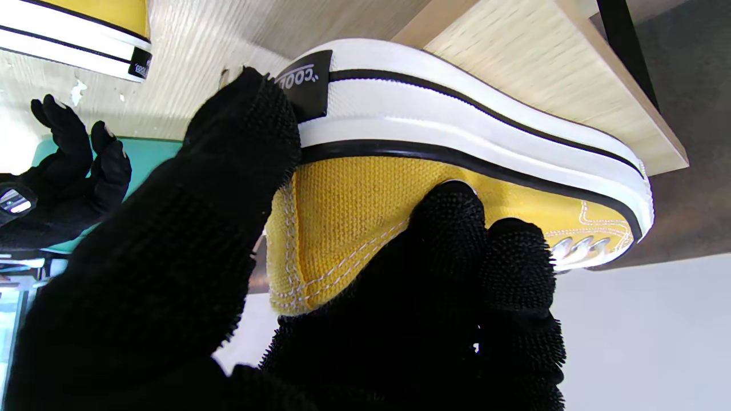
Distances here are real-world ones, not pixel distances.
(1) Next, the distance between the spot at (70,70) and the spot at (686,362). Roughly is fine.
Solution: 56cm
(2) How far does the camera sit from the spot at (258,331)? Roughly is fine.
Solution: 58cm
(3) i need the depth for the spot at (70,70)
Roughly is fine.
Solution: 32cm
